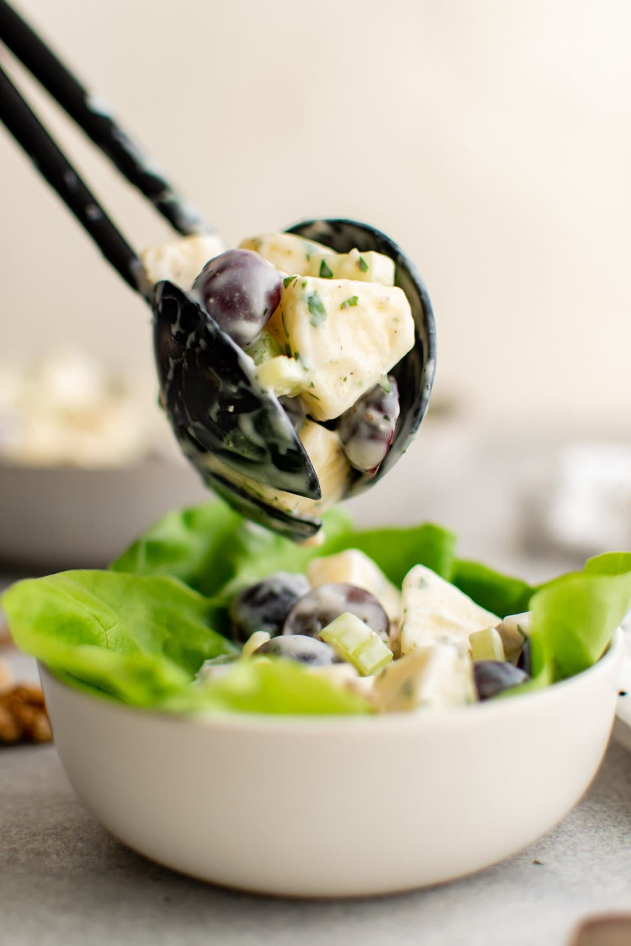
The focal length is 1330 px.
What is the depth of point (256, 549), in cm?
38.2
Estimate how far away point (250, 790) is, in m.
0.238
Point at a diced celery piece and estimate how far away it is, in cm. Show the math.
Position in the image: (357, 643)
Edge pixels: (330, 624), (384, 665)
Size in the image = sqrt((384 - 330)**2 + (665 - 624)**2) = 68 px
Real size ~ 1.5 cm
Distance from the camera = focal length * real size / size in the image = 1330 * 1.5 / 68 = 29.3 cm
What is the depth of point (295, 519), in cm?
31.3
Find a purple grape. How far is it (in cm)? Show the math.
Position in the image: (332, 609)
Edge pixels: (287, 614), (381, 607)
Size in the image = sqrt((381 - 287)**2 + (614 - 607)**2) = 94 px
Real size ~ 2.2 cm
Distance from the camera = focal length * real size / size in the image = 1330 * 2.2 / 94 = 31.1 cm
